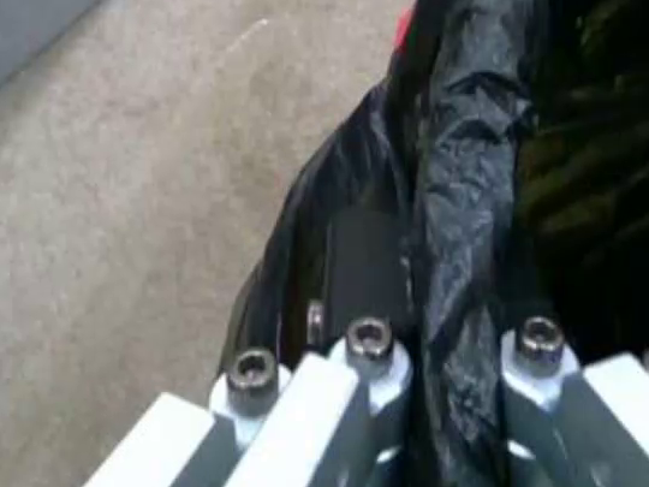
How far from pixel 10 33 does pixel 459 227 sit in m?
0.501

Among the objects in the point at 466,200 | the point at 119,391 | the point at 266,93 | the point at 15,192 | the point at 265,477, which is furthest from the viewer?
the point at 266,93

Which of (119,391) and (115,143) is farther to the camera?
(115,143)

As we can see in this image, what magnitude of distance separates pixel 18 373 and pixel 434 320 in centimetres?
40.5

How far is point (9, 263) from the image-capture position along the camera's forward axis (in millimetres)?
454

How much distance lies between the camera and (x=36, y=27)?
0.512 m

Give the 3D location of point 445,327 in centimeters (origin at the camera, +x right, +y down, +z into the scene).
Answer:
(2.0, 1.0, 9.3)

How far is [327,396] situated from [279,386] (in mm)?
11

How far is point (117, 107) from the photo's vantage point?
20.55 inches

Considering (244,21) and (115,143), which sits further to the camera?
(244,21)

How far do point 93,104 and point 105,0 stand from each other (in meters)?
0.098

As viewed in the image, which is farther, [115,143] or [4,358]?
[115,143]

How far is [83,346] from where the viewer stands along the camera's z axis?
0.435m

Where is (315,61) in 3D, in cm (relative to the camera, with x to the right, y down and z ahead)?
(-0.8, -13.4, 57.0)

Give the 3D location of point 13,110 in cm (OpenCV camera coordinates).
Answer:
(-26.2, -8.6, 50.8)

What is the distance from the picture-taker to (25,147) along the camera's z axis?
0.496 m

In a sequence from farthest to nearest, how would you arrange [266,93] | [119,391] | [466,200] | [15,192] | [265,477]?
[266,93] > [15,192] > [119,391] > [466,200] > [265,477]

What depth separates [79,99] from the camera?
0.521 m

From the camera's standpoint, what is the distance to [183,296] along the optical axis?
460mm

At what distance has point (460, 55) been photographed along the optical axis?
0.363 ft

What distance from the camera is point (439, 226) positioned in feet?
0.328

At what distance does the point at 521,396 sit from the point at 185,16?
0.545m

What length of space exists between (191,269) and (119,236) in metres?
0.061
